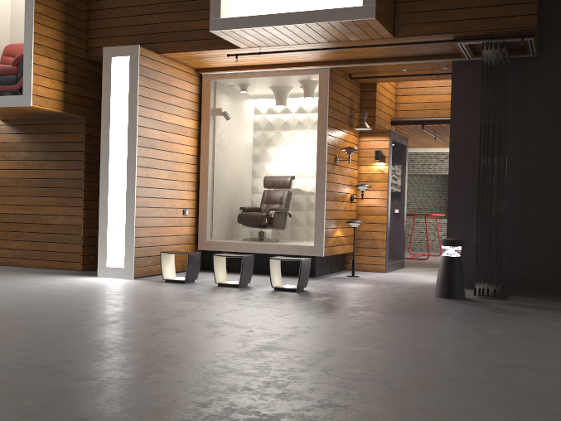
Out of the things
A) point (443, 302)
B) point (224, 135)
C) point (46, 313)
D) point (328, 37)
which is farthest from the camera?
point (224, 135)

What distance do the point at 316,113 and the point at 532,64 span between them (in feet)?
12.4

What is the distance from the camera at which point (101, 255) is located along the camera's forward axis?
9.77 m

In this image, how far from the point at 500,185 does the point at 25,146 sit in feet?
22.2

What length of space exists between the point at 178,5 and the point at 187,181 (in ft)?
8.41

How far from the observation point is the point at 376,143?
12.0 m

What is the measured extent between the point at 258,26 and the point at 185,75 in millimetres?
2549

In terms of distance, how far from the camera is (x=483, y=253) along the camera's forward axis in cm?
891

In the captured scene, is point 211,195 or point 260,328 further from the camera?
point 211,195

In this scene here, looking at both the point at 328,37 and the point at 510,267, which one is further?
the point at 510,267

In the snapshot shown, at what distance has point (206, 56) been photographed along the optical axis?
10.2m

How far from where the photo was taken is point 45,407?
3405mm

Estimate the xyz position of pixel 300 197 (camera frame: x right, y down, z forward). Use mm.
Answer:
(332, -215, 12392)

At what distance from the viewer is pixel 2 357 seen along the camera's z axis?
447cm

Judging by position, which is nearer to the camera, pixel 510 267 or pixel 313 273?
pixel 510 267

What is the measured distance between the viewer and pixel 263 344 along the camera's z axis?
17.2 ft

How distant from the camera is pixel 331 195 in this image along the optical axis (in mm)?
10784

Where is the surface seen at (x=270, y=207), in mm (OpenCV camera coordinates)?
(-165, -47, 12015)

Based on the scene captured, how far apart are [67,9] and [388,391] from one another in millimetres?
7943

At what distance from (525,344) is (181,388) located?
2.95 metres

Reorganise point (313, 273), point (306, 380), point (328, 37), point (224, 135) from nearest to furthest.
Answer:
point (306, 380) → point (328, 37) → point (313, 273) → point (224, 135)

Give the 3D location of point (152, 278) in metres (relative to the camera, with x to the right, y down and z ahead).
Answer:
(-1.71, 0.91, 9.74)

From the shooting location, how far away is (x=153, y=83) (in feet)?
32.7
